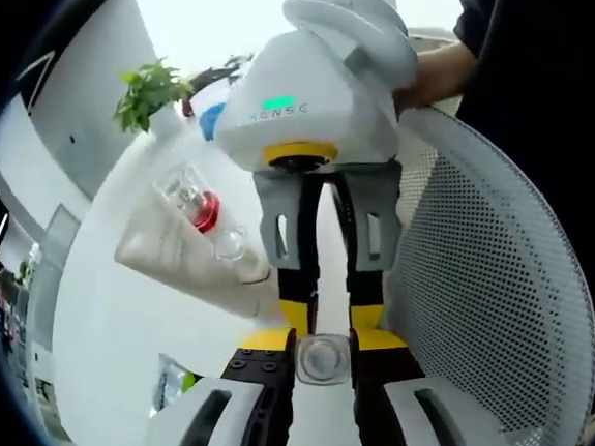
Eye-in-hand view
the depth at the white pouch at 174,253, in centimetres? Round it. Approximately 12 cm.
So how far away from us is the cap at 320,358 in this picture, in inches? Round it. 3 in.
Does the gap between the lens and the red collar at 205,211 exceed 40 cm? no
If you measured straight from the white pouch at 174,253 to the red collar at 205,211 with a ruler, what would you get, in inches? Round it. Approximately 2 in.
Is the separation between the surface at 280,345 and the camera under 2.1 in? no
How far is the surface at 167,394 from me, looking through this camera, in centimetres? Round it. 19 cm from the camera.
